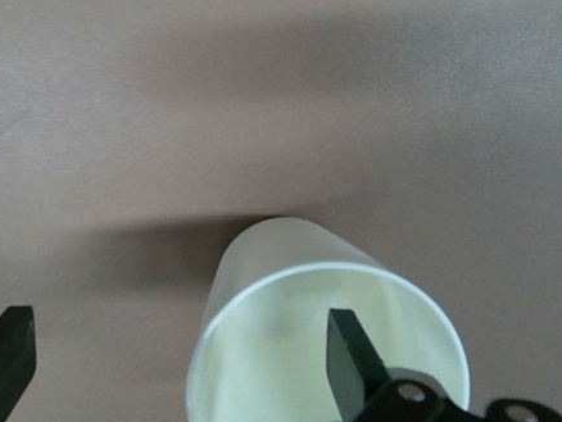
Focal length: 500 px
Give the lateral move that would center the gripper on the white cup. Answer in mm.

Probably 26 mm right.

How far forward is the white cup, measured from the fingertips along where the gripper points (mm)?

The white cup: 9 mm.

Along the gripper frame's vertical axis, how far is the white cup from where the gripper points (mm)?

Moving 27 mm down aligns it.

